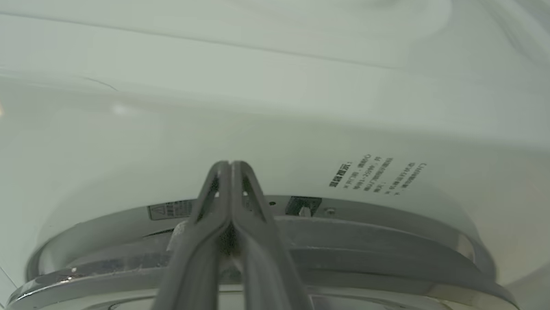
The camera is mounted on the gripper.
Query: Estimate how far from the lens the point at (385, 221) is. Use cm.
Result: 20.5
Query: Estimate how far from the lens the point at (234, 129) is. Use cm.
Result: 15.1
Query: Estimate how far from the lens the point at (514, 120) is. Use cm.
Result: 17.5
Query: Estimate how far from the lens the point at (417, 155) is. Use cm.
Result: 16.6
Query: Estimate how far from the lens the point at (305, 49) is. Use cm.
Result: 16.2
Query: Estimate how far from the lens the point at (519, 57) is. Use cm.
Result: 21.7
